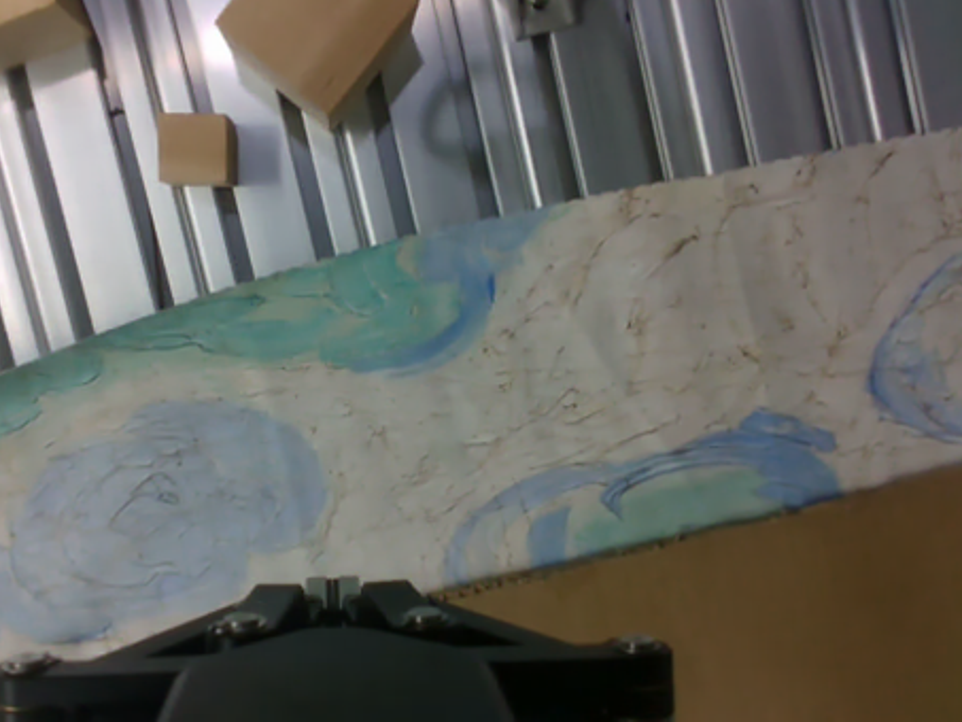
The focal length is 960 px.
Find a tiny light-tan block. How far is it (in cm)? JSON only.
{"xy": [196, 134], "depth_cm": 41.7}
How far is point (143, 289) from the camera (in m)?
0.45
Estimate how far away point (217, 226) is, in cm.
45.0
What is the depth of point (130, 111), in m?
0.45
